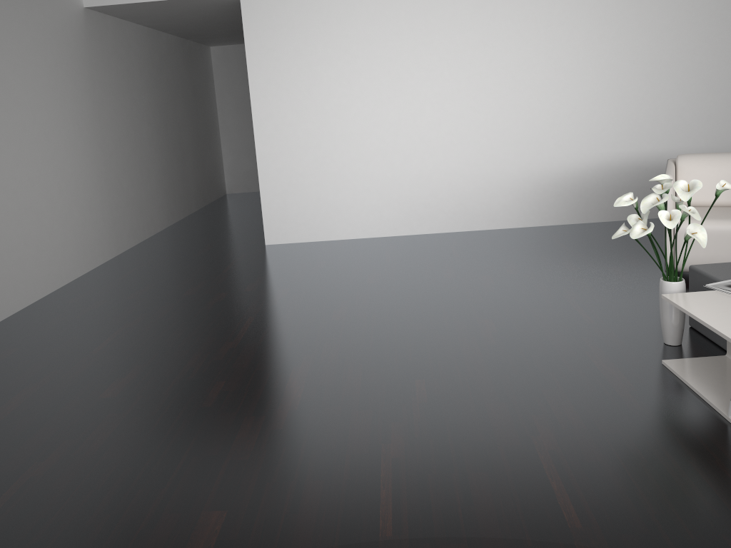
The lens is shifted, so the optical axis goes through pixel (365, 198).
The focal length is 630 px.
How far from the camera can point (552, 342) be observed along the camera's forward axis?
3071mm

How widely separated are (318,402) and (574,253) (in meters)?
2.74

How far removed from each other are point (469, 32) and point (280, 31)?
1662 mm

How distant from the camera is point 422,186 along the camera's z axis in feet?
18.7

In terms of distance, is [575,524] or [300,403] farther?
[300,403]

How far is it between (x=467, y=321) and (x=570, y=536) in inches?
68.4

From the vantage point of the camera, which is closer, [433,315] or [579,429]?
[579,429]

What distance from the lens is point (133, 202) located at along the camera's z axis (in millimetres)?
6355

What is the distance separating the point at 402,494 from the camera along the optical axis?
1976 mm

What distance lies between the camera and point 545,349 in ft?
9.84

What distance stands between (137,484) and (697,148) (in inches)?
207

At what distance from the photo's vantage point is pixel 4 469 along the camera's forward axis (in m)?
2.31

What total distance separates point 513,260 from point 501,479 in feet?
8.95

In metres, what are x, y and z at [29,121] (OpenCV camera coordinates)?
(-2.47, -0.57, 4.62)

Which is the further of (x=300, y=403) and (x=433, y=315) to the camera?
(x=433, y=315)

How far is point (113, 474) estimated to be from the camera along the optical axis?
222 centimetres

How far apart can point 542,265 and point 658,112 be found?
6.97 feet

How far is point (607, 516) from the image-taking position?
1.81 metres

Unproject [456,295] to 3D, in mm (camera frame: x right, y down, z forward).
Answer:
(567, 605, 3913)

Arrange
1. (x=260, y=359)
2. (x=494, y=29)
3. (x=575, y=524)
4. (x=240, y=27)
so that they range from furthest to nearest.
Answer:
(x=240, y=27)
(x=494, y=29)
(x=260, y=359)
(x=575, y=524)

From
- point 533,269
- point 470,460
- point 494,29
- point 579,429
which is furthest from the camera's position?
point 494,29

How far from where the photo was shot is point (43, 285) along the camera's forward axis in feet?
15.2

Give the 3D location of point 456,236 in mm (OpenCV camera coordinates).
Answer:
(808, 337, 5577)
